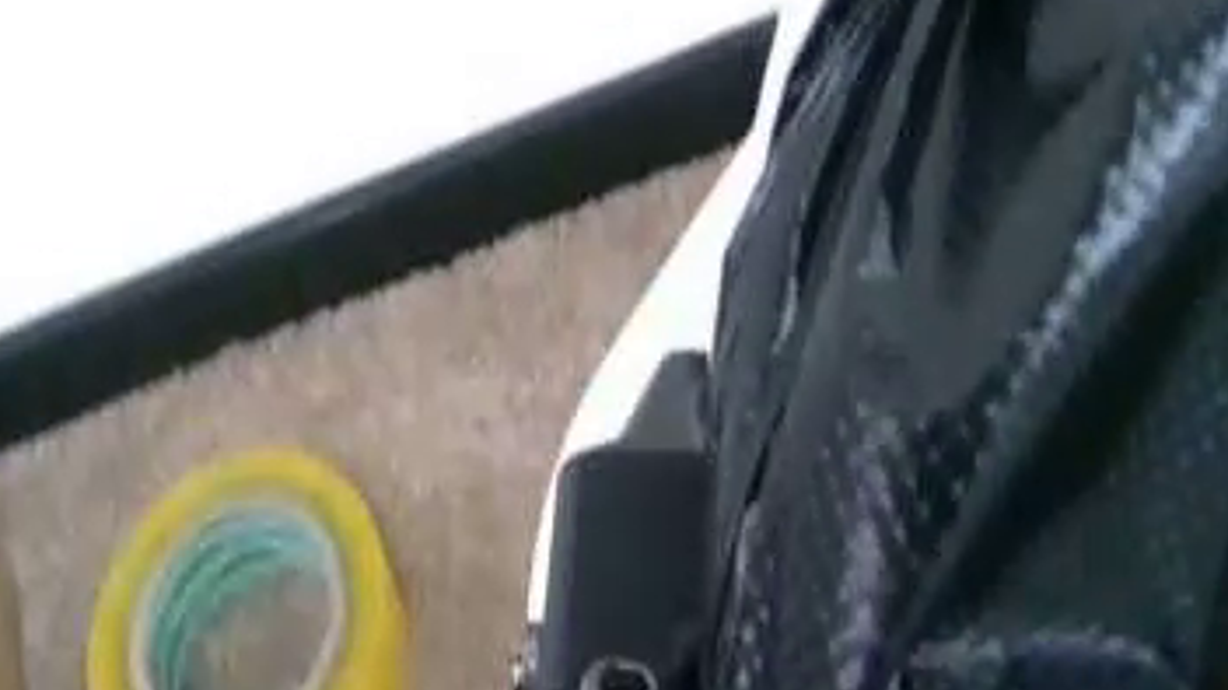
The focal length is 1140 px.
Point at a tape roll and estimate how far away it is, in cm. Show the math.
Location: (250, 520)
Opposite edges: (89, 648), (403, 627)
Size in the image = √((403 - 89)² + (648 - 627)²) = 315 px
True size ≈ 12.6 cm
Depth = focal length × true size / size in the image = 1140 × 12.6 / 315 = 45.6 cm
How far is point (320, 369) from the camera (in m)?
0.555
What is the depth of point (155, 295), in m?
0.528
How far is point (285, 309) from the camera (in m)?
0.558
